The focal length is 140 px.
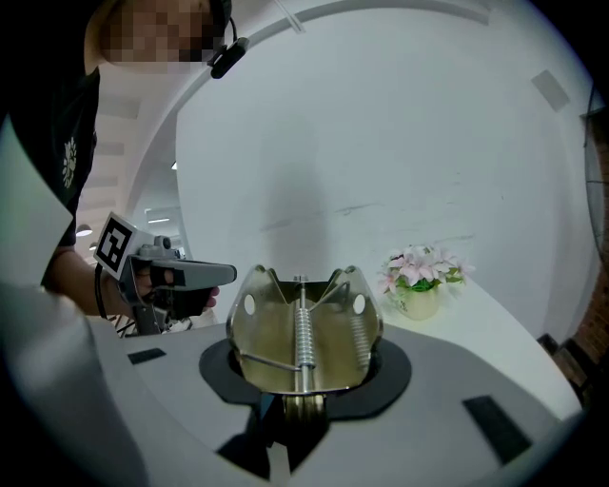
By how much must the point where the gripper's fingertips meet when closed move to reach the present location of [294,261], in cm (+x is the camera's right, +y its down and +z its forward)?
(-3.9, 2.0, 45.0)

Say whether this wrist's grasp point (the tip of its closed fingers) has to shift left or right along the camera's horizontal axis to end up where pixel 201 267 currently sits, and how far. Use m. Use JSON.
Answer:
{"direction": "left", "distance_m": 0.120}

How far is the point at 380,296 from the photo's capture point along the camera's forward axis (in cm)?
43.1

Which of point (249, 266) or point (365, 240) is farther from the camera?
point (249, 266)

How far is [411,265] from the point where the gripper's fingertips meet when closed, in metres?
0.26

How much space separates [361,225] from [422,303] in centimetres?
28.2

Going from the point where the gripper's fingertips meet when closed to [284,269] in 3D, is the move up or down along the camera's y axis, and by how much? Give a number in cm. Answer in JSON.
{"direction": "down", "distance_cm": 5.9}

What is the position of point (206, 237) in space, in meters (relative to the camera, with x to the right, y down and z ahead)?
(-0.574, -0.030, 0.726)

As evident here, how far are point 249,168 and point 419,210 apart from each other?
2.093ft

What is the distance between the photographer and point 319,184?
46.0 cm

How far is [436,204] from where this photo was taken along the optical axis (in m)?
0.34

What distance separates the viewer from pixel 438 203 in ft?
1.12

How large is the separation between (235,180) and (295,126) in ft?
1.11

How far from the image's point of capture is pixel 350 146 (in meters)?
0.40

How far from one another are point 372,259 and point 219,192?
2.398 feet

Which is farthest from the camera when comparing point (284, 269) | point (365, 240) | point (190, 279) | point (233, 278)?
point (284, 269)

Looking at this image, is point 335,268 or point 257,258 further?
point 257,258

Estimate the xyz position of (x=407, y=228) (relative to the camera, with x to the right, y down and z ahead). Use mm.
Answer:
(316, -43, 392)

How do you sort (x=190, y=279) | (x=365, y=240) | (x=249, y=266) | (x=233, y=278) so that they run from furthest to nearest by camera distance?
(x=249, y=266)
(x=365, y=240)
(x=233, y=278)
(x=190, y=279)

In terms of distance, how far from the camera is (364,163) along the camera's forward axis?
15.58 inches

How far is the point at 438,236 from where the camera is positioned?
359 mm

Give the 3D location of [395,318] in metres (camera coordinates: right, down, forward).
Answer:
(0.239, 0.203, 0.323)

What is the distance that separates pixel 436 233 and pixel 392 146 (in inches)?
11.99

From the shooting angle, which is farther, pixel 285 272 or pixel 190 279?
pixel 285 272

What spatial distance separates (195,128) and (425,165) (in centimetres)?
116.1

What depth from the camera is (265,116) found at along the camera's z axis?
463mm

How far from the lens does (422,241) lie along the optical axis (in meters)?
0.38
